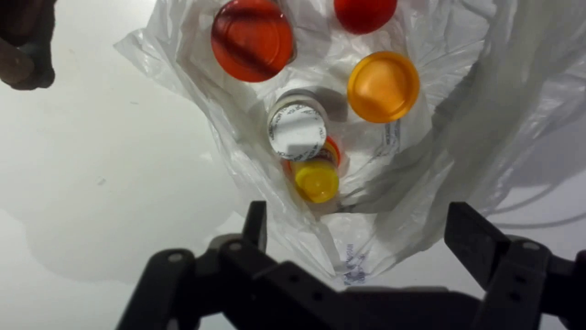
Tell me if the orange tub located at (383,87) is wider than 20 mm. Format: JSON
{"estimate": true}
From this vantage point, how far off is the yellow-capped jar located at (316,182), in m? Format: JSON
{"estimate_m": 0.280}
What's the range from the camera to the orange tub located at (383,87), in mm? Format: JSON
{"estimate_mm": 242}
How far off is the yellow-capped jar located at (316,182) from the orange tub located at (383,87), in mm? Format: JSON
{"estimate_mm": 92}
